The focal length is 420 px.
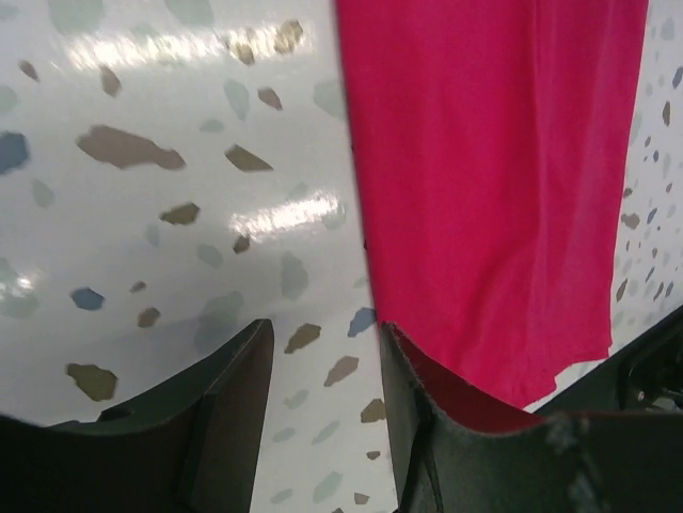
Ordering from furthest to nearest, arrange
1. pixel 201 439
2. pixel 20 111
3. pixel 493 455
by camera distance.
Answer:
pixel 20 111 → pixel 201 439 → pixel 493 455

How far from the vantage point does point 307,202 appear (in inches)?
6.83

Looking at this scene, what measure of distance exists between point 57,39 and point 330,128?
0.305 ft

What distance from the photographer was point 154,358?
0.156m

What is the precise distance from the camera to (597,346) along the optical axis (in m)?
0.315

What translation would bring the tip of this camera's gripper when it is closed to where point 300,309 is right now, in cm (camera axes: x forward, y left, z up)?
(3.6, 1.3, 0.3)

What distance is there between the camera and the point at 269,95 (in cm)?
15.4

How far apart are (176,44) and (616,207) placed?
0.291 meters

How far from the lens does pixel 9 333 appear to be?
0.130 meters

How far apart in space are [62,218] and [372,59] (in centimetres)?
12.7

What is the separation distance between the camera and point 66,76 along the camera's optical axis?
0.122m

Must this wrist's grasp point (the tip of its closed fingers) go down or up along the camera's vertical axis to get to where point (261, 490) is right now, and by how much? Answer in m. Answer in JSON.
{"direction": "down", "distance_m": 0.086}

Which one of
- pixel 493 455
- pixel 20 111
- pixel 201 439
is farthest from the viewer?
pixel 20 111

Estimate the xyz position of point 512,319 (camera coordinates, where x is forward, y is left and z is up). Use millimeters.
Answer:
(253, -100, -36)

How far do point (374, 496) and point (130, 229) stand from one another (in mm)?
202

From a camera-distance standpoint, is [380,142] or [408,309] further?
[408,309]

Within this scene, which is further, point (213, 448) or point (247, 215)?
point (247, 215)

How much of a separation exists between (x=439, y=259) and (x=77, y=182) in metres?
0.159

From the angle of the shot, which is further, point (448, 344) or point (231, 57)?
point (448, 344)

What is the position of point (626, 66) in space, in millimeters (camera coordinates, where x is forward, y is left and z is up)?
(254, -172, 119)

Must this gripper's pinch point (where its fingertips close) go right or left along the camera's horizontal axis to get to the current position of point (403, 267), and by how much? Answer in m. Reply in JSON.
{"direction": "right", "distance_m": 0.035}

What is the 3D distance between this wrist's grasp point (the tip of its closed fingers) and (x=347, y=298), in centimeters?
5.0

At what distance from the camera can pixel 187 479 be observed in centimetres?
6.6

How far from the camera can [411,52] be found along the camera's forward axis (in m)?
0.175

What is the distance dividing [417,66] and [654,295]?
1.132ft

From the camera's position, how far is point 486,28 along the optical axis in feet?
0.627

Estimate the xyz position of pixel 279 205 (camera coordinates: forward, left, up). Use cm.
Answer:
(16.7, 2.8, 2.2)
